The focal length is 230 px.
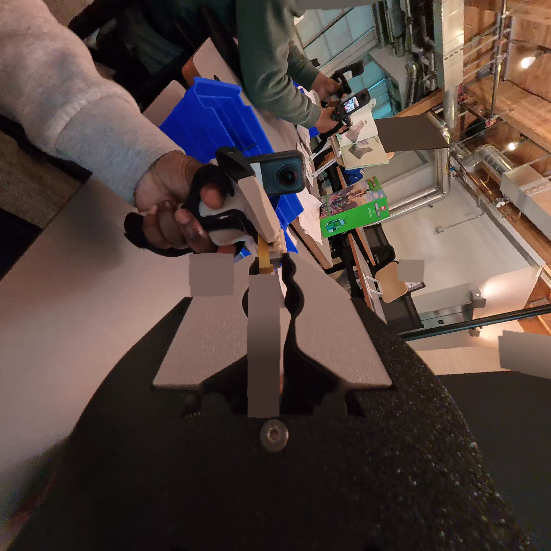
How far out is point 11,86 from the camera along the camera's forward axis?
0.17 metres

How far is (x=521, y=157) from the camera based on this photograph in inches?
152.07

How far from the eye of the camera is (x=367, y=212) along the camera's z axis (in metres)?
0.89

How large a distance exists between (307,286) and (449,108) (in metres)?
5.82

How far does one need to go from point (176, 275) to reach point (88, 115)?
174 mm

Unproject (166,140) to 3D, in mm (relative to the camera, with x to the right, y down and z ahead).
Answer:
(-100, -123, 211)

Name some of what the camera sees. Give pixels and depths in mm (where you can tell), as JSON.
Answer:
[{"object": "green box", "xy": [354, 208], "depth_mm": 880}, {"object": "yellow brick", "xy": [264, 258]}]

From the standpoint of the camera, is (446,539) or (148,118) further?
(148,118)

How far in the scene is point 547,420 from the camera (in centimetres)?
33.7

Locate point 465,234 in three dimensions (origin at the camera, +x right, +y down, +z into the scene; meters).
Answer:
(3.852, -0.843, 4.697)

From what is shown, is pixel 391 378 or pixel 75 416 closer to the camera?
pixel 391 378

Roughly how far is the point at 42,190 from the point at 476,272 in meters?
5.65

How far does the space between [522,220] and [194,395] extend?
6.14m

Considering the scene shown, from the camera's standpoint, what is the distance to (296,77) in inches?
28.81

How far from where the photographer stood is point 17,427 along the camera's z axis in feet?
0.50

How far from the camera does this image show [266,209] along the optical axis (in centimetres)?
14.9

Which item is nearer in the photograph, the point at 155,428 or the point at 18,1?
the point at 155,428

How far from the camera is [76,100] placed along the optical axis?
0.592 ft
